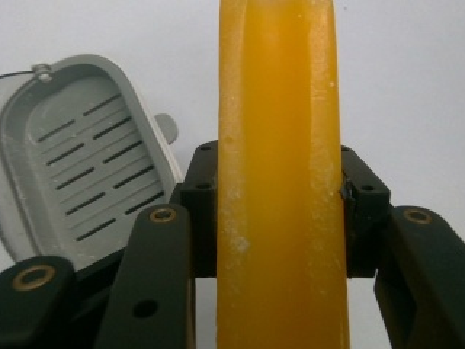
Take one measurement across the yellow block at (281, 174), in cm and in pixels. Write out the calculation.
Real span ≈ 3.3 cm
Opposite edges: (218, 174), (342, 174)
Span in the image = 342 - 218 = 124 px
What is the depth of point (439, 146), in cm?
25.4
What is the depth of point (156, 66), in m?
0.240
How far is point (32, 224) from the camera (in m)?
0.167
